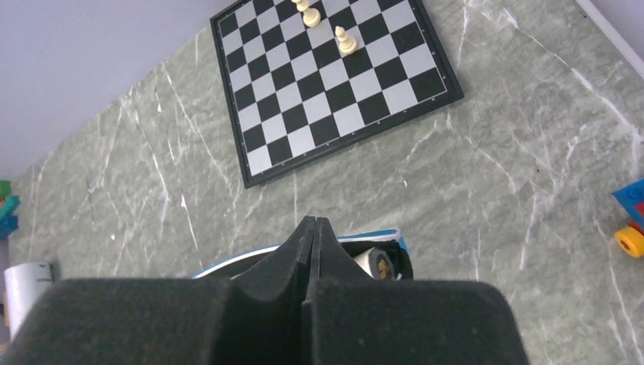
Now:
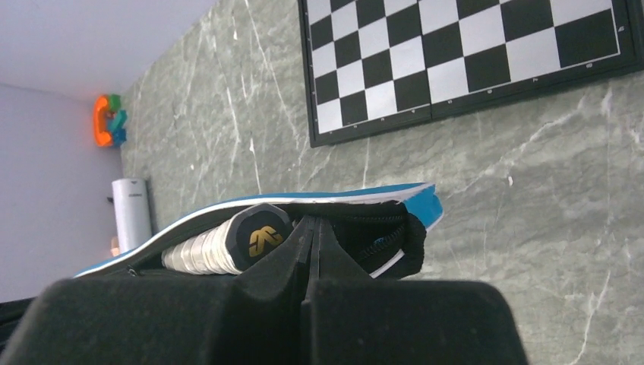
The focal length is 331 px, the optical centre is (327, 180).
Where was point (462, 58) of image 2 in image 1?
[355, 103]
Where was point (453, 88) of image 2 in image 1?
[353, 124]
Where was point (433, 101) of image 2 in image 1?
[341, 135]
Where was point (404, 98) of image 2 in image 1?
[319, 136]
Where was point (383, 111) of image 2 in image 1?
[304, 148]
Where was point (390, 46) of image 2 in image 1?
[303, 100]
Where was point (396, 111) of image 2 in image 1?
[314, 146]
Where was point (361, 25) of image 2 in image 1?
[277, 88]
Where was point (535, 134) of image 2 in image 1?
[414, 148]
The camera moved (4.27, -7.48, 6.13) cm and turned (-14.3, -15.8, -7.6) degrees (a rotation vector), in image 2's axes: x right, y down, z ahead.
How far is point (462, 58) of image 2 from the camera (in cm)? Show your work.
In image 1: (355, 103)
Lens distortion: small
Corrected for the turn = (355, 103) rotated by (14.3, 15.8, 7.6) degrees = (478, 11)
Disparity in y = 11 − 58 = -47 px
Pixels from centre = 11 − 180 = -169 px
Depth = (focal length × move down − pixels from centre × move ahead) ÷ disparity = (331 × (-7.48) − (-169) × 6.13) ÷ (-47) = (-2475.88 − (-1035.97)) ÷ (-47) = -1439.91 ÷ (-47) = 30.6 cm
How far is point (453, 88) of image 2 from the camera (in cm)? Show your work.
In image 1: (353, 124)
Lens distortion: small
Corrected for the turn = (353, 124) rotated by (14.3, 15.8, 7.6) degrees = (470, 37)
Disparity in y = 37 − 88 = -51 px
Pixels from centre = 37 − 180 = -143 px
Depth = (focal length × move down − pixels from centre × move ahead) ÷ disparity = (331 × (-7.48) − (-143) × 6.13) ÷ (-51) = (-2475.88 − (-876.59)) ÷ (-51) = -1599.29 ÷ (-51) = 31.4 cm
